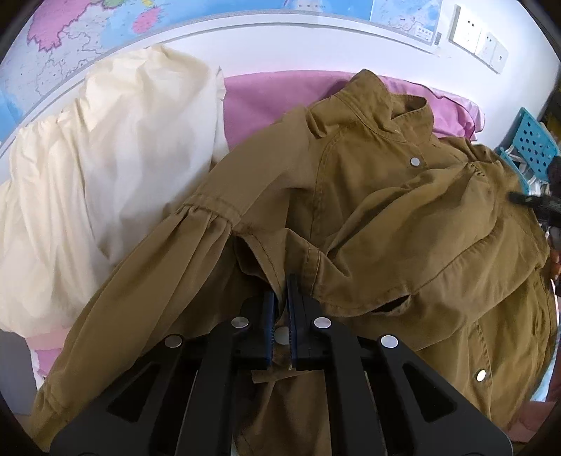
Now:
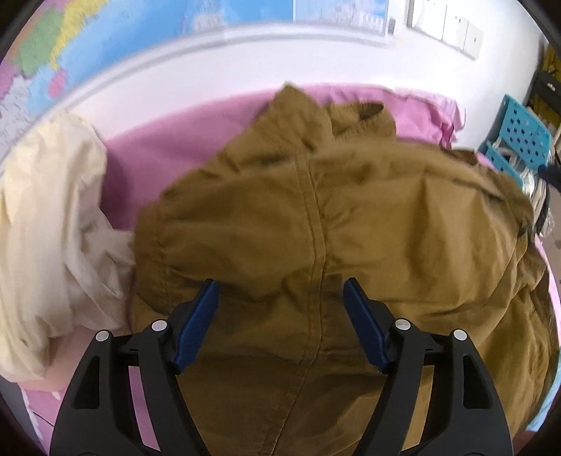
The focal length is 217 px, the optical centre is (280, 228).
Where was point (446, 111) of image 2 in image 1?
[470, 112]
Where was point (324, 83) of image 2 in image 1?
[384, 75]
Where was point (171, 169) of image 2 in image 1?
[251, 120]
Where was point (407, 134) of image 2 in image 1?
[438, 127]
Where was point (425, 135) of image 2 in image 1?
[452, 131]
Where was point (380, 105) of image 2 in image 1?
[424, 99]
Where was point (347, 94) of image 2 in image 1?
[398, 87]
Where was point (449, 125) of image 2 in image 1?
[472, 124]
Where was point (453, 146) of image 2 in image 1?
[473, 144]
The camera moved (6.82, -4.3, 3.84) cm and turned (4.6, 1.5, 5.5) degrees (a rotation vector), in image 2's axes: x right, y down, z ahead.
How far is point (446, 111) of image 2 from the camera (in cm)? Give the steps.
Match in image 1: (470, 112)
Lens distortion: too large to triangulate
Estimated depth ≈ 27.0 cm
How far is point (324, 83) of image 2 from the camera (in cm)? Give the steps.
Match in image 1: (384, 75)
Lens distortion: too large to triangulate
Estimated depth ≈ 21.4 cm
